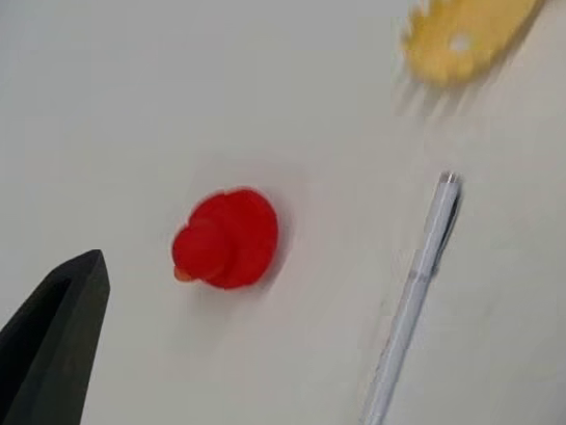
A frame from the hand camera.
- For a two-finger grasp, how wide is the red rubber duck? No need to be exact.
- About 5 cm.
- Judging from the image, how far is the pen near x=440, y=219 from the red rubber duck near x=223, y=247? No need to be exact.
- About 10 cm.
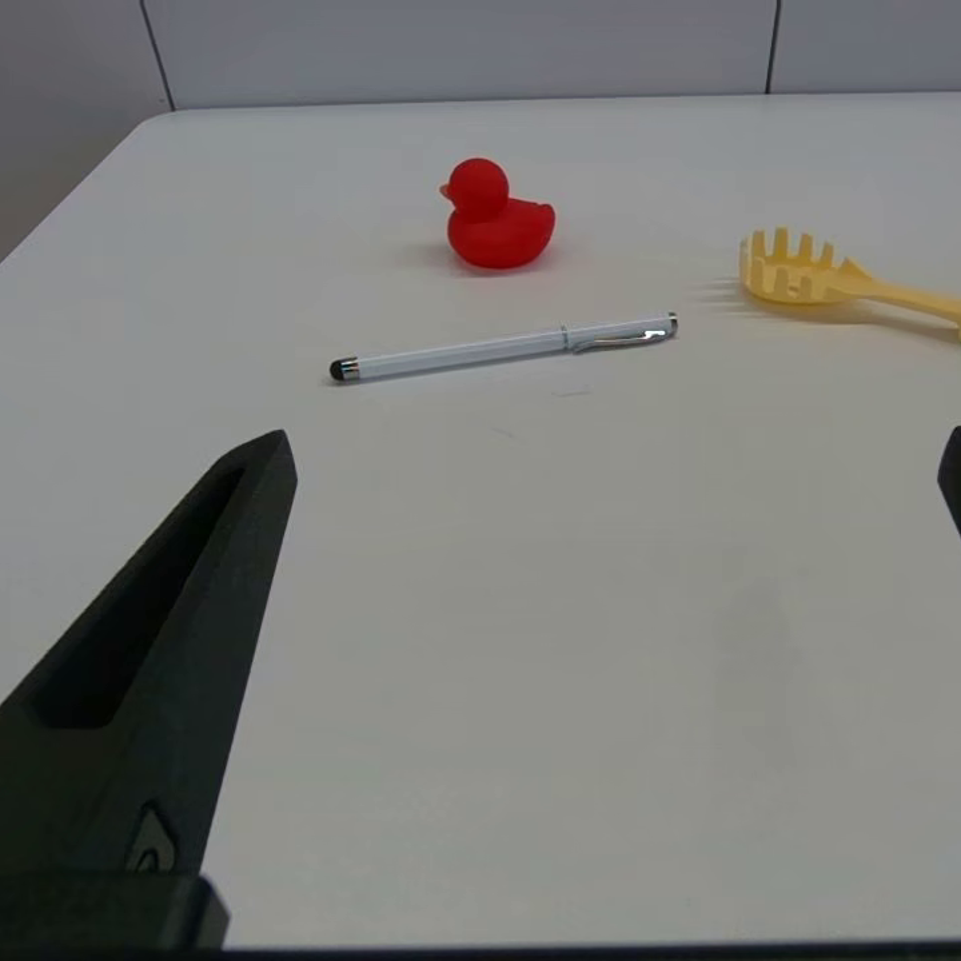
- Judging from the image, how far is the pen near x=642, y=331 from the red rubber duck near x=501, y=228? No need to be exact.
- About 9 cm.
